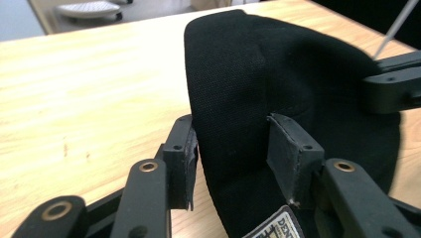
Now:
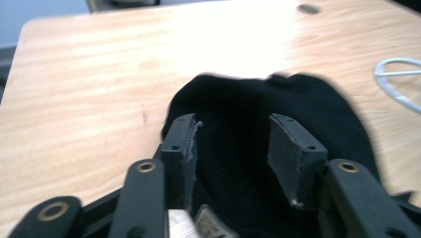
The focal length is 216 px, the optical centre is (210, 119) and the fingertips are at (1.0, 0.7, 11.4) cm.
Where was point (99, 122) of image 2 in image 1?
[11, 163]
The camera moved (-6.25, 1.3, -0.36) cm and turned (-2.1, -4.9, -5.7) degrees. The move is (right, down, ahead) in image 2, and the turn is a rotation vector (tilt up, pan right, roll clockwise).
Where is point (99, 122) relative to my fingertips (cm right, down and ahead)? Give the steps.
Same point in image 1: (11, 163)
Lens distortion: small
Corrected for the turn = (11, 163) rotated by (2.1, 4.9, 5.7) degrees = (41, 134)
Parallax in x = 41 − 99 = -58 px
Pixels from centre = 41 − 210 = -169 px
Depth = (focal length × move right − pixels from centre × move ahead) ÷ parallax = (216 × (-6.25) − (-169) × (-0.36)) ÷ (-58) = (-1350 − 60.84) ÷ (-58) = -1410.84 ÷ (-58) = 24.3 cm
Right of the camera = (x − centre x) × depth ÷ focal length = (99 − 210) × 24.3 ÷ 216 = -12.5 cm
Down from the camera = (y − centre y) × depth ÷ focal length = (122 − 119) × 24.3 ÷ 216 = 0.3 cm
Offset = (right, down, depth) − fingertips = (-12.5, 0.3, 24.3) − (1.0, 0.7, 11.4) = (-13.5, -0.4, 12.9) cm
Between the fingers? no
